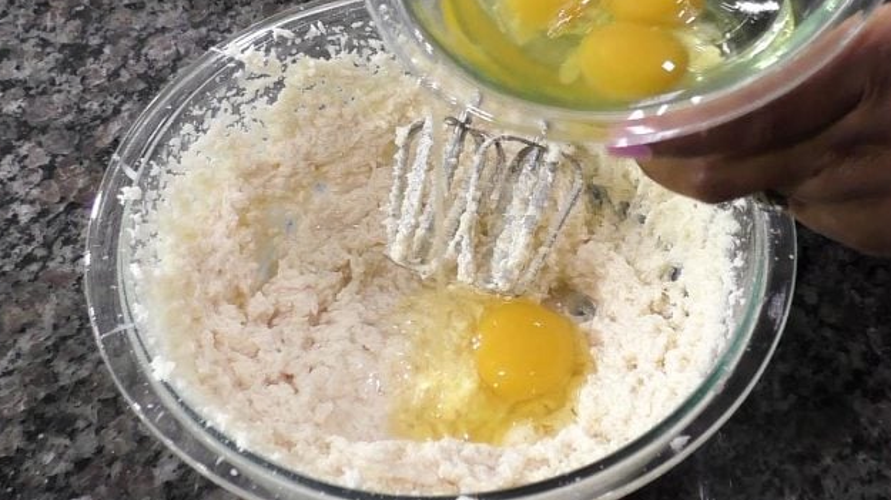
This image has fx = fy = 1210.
object width the metal beater whisk located at (479, 202) (m): 0.072
required jaw opening for the raw egg in flour located at (486, 368) (m): 0.075
straight-line distance the raw egg in flour located at (486, 368) to the metal beater whisk located at (479, 202) (m): 0.066
